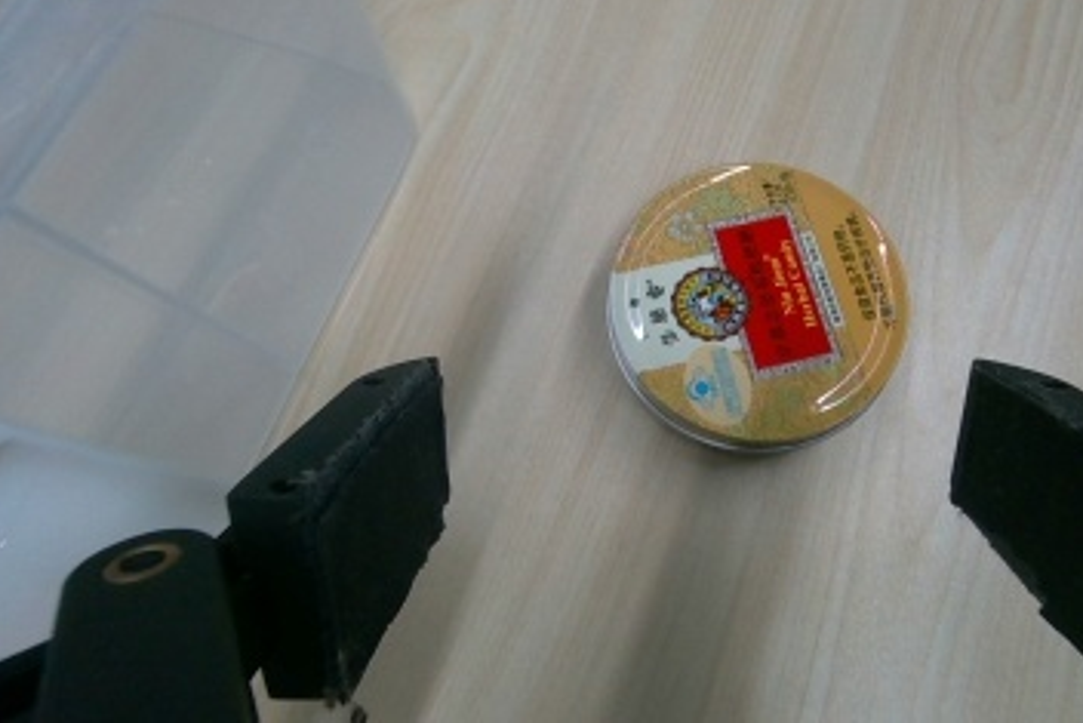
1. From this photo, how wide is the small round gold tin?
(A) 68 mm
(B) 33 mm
A
